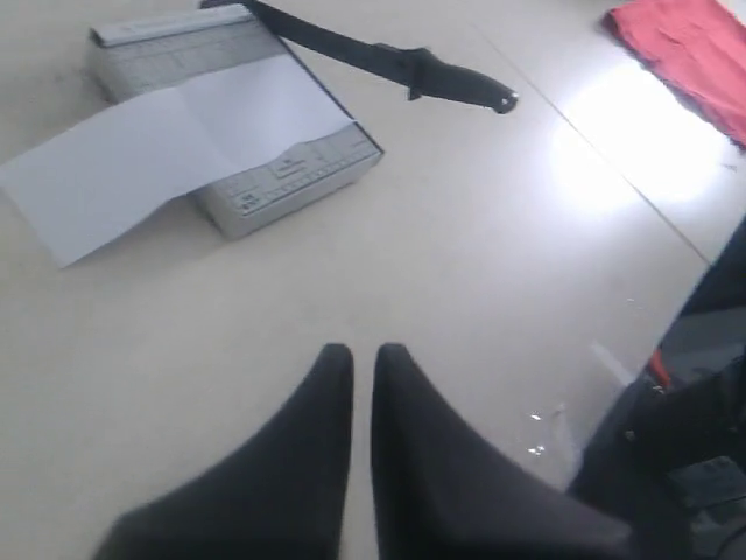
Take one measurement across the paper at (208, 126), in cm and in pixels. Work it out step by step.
Real size ≈ 29.3 cm
Edge pixels: (25, 217), (310, 77)
Size in pixels = √((310 − 25)² + (217 − 77)²) = 318 px
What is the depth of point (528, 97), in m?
0.826
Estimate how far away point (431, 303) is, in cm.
53.1
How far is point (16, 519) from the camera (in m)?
0.316
